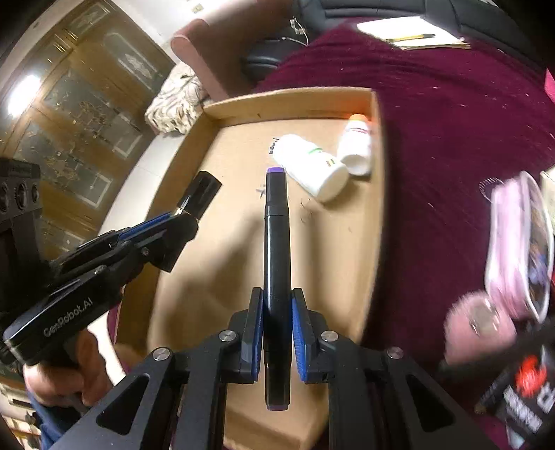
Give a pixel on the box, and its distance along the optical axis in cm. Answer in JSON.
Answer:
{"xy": [221, 207], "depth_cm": 19.9}

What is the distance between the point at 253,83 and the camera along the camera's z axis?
3.652ft

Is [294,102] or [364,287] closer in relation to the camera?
[364,287]

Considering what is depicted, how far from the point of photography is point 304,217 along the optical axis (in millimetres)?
165

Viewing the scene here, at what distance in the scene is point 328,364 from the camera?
6.4 cm

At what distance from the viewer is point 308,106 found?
0.192 m

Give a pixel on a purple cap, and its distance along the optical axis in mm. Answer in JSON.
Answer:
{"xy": [276, 192], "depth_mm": 129}

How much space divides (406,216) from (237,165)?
0.164 metres

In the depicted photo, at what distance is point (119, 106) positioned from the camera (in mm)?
1876

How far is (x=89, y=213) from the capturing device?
2008mm

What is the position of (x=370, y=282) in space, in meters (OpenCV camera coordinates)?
(0.047, 0.029, 0.099)

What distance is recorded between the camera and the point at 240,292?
0.522ft

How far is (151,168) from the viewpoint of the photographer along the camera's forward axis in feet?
6.673

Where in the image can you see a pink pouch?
(519,242)

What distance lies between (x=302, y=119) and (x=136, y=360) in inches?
12.17

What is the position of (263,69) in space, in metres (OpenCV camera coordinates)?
(-0.074, -0.862, 0.965)

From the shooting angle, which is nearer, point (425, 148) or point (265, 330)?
point (265, 330)

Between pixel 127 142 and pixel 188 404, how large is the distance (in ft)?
10.127

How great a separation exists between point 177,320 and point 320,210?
0.524ft
